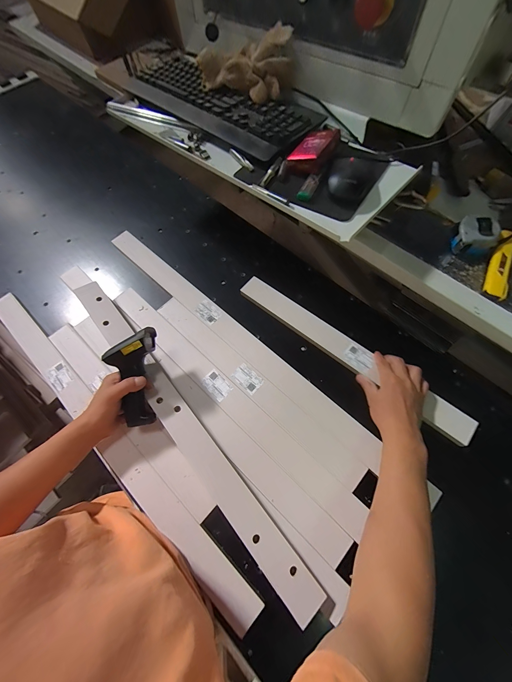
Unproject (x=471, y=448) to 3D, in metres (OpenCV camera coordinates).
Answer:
(0.371, 0.184, 0.472)

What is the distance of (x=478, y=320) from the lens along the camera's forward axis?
446 millimetres

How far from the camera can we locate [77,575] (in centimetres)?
28.4

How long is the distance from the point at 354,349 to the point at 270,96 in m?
0.496

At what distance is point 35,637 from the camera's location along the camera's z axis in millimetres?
197

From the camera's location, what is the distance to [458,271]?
1.580ft

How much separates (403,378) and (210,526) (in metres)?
0.408

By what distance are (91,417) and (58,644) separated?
0.295 m

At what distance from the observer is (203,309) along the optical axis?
2.016 feet

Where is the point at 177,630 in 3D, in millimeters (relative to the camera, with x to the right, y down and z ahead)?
(-73, 271, 257)

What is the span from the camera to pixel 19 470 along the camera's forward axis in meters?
0.406

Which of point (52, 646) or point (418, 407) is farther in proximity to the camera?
point (418, 407)

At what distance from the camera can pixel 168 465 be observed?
1.579 ft

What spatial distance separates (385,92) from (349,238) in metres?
0.262

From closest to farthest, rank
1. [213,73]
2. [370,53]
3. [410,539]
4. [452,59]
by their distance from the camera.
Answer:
[410,539] → [452,59] → [370,53] → [213,73]

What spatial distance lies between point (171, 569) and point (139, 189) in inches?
40.44

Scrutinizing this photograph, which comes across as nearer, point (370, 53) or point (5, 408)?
point (370, 53)

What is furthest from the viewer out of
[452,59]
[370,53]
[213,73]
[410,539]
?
[213,73]

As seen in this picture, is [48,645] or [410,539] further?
[410,539]

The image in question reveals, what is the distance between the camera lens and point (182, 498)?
461mm

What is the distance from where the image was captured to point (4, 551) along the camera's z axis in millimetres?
261

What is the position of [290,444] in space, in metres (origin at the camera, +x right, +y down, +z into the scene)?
(0.063, 0.191, 0.505)

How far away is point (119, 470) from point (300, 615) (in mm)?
351
